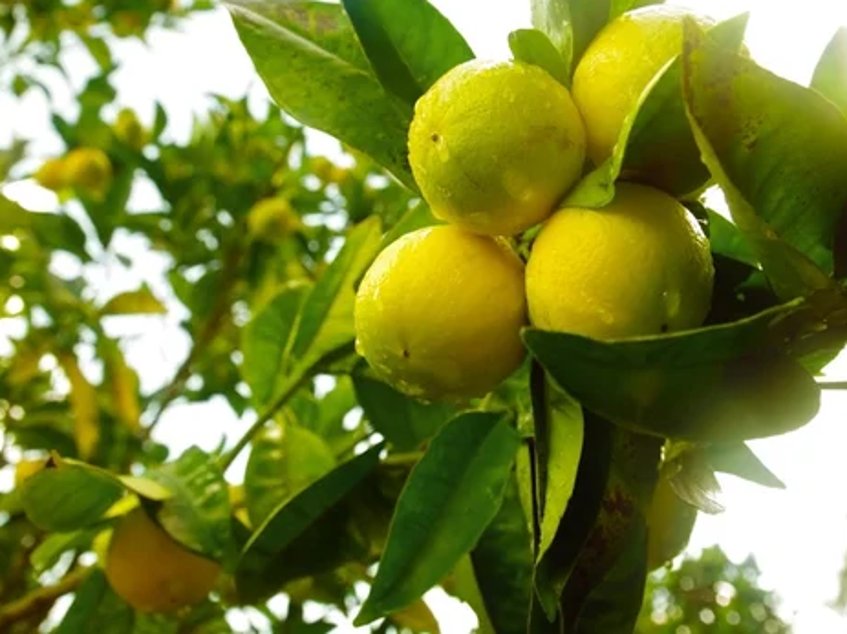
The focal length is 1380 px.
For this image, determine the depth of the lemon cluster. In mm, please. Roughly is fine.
460 mm
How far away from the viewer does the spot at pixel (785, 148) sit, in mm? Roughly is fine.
423 mm
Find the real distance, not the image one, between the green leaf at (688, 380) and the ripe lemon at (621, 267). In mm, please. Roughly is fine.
43 mm
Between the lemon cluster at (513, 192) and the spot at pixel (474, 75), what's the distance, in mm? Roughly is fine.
42 mm
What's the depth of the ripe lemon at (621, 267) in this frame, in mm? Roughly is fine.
434 mm
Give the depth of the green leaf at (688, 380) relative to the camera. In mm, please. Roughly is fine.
416 mm
